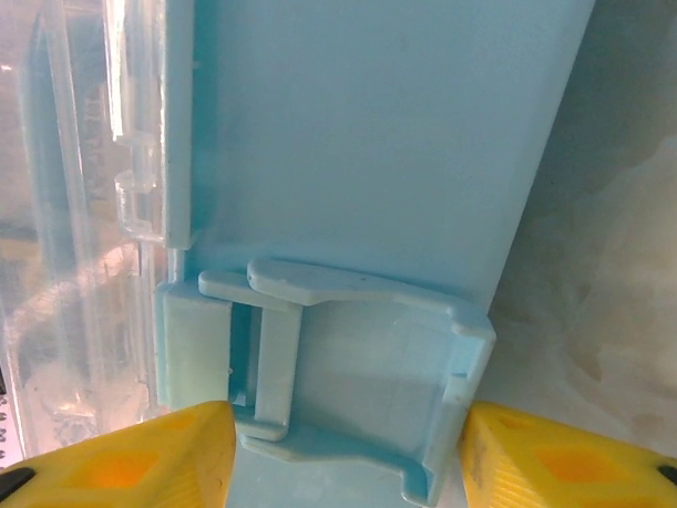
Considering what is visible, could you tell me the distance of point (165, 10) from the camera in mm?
73

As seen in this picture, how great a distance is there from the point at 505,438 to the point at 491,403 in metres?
0.02

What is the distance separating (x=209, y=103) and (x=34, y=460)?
0.214ft

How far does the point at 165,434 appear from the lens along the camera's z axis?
0.245ft

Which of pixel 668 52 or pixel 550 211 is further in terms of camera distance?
pixel 550 211

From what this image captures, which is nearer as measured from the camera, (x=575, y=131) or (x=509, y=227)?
(x=509, y=227)

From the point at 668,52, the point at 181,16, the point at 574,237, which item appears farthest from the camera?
the point at 574,237

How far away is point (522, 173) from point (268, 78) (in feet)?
0.15

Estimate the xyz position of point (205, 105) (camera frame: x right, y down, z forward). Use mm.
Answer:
(-24, -27, 80)

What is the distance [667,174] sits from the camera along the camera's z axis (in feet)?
0.31

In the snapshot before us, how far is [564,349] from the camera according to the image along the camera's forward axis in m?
0.12

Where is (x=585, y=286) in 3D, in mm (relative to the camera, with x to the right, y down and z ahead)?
(66, 9, 115)

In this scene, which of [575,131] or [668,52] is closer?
[668,52]

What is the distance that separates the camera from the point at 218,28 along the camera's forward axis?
2.97 inches

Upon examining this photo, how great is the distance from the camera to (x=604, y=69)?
113 mm

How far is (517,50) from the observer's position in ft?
0.23

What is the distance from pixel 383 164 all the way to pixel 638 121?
69mm

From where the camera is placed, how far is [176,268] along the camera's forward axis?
8.9 cm

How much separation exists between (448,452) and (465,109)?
0.216 ft

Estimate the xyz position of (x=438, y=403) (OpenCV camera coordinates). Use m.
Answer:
(0.020, 0.030, 0.086)

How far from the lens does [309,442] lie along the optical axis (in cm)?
9.3

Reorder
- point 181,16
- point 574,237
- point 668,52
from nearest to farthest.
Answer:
point 181,16 < point 668,52 < point 574,237
